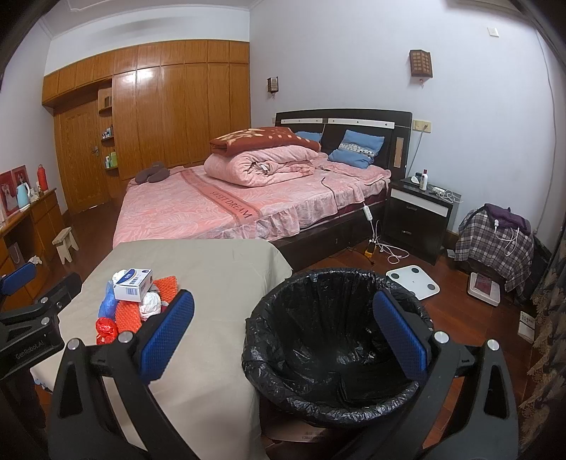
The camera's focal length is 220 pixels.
Tell me whether the surface at [421, 180] is closer to the camera than the trash bin at [336, 340]. Reply YES or NO.
NO
How much distance separates the camera from the surface at [133, 295], in centimeters?
29.7 cm
Is the surface at [120, 154] less than 100 cm from the camera? Reply YES or NO.
NO
Distance from camera to the surface at [292, 136]: does it exceed 60 cm? Reply YES or NO.
YES
From the camera, how far is the surface at [191, 368], in centimeters?
27.6 cm
